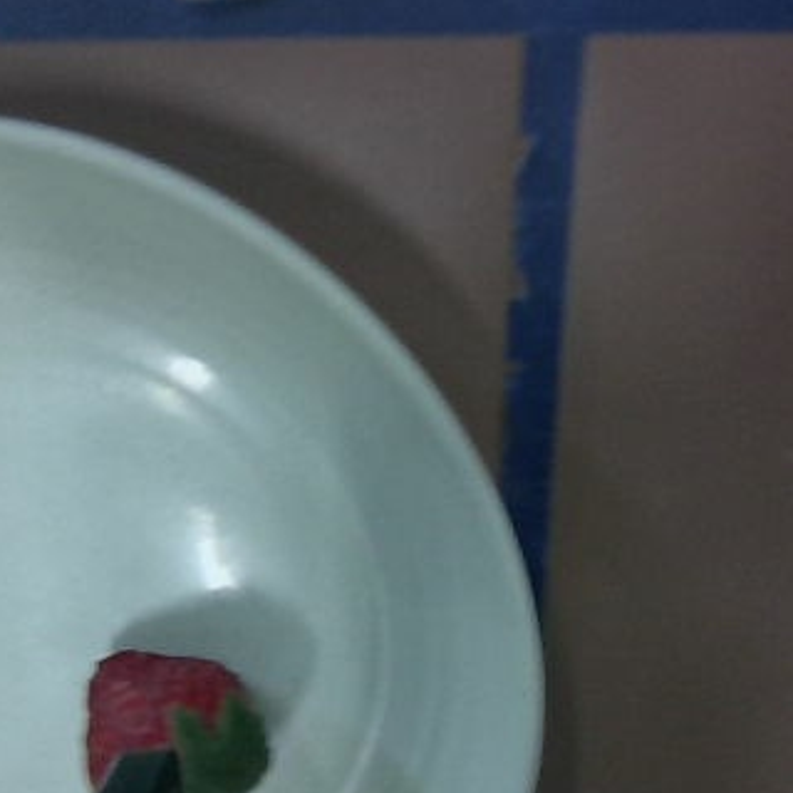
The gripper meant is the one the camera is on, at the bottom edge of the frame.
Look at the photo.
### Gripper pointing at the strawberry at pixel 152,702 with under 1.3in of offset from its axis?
no

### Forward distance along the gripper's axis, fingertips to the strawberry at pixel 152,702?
3.9cm

